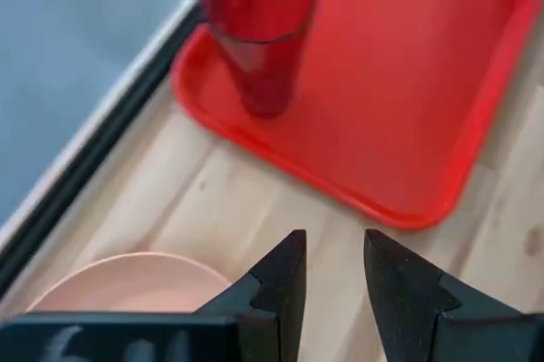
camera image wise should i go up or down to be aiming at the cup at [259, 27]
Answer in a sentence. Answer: Camera frame says up.
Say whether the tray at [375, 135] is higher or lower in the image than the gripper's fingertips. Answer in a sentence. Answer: The tray at [375, 135] is higher in the image.
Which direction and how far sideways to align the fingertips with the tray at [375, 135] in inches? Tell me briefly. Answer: 2.7 inches right.
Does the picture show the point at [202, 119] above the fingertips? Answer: Yes.
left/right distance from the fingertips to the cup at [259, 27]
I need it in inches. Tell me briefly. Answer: Something like 2.3 inches left.
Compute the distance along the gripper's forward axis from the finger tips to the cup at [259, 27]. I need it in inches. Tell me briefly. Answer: Roughly 9.8 inches ahead of the tips.
